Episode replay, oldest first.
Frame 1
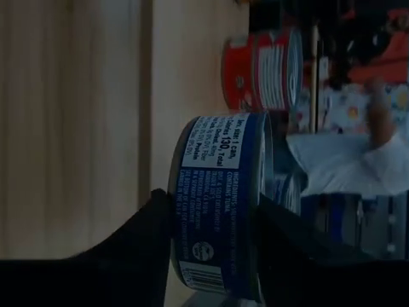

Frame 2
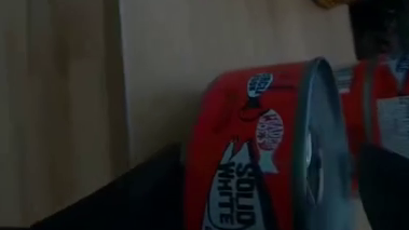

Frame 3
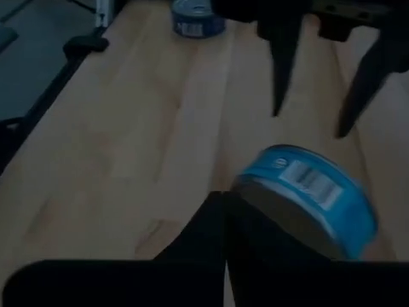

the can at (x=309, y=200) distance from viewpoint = 14 cm.
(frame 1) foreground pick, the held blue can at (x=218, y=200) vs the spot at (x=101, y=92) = The held blue can at (x=218, y=200).
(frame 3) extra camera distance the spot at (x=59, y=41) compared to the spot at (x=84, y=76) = 8 cm.
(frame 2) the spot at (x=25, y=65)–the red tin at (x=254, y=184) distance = 20 cm.
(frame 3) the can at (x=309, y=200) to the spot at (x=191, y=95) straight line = 21 cm.
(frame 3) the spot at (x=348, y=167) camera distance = 25 cm.
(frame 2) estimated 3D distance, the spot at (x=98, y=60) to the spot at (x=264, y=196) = 22 cm.
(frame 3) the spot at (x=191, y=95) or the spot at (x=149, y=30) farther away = The spot at (x=149, y=30).
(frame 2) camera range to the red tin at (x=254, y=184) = 8 cm.
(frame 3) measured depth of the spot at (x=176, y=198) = 23 cm.
